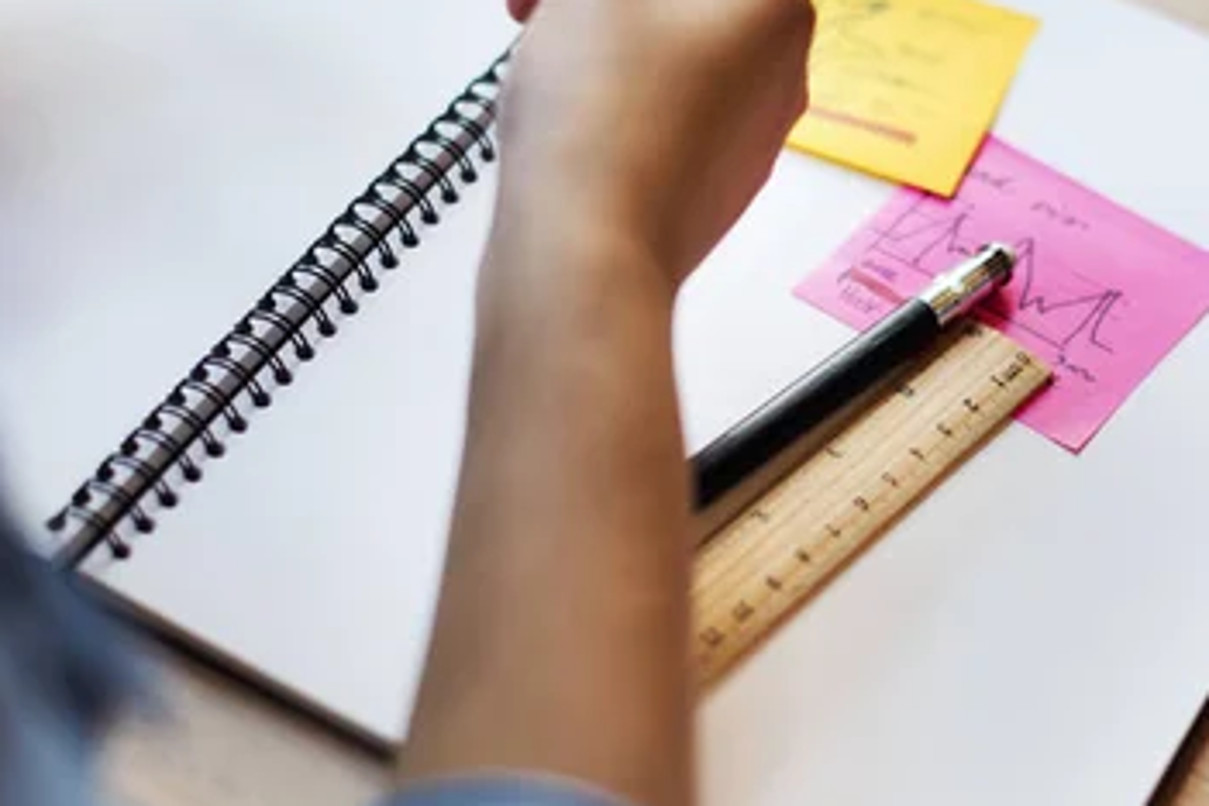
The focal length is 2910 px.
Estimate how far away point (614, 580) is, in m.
0.470
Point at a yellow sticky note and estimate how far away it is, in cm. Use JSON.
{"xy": [904, 70], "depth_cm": 63.4}
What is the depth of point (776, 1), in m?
0.546
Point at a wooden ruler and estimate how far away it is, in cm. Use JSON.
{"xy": [852, 490], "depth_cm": 56.0}
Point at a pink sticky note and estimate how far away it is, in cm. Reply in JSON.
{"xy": [1055, 284], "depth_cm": 60.4}
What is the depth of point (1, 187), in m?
0.584
